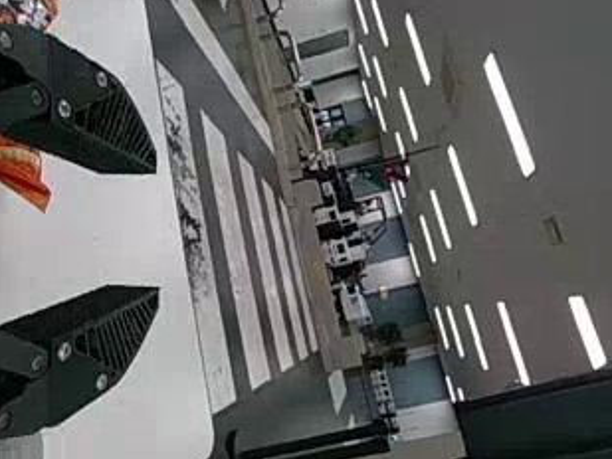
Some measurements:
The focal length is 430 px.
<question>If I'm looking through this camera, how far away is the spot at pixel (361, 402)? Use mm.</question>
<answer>Its depth is about 10277 mm.</answer>
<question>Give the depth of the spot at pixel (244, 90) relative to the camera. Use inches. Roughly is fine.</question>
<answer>It's 226 in away.</answer>
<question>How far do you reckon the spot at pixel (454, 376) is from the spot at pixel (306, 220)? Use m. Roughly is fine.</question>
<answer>About 7.41 m.</answer>
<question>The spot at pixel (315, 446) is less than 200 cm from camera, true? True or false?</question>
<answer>false</answer>
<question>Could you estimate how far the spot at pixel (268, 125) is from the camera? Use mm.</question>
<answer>Its depth is about 6906 mm.</answer>
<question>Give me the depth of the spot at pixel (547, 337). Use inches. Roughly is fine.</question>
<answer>About 184 in from the camera.</answer>
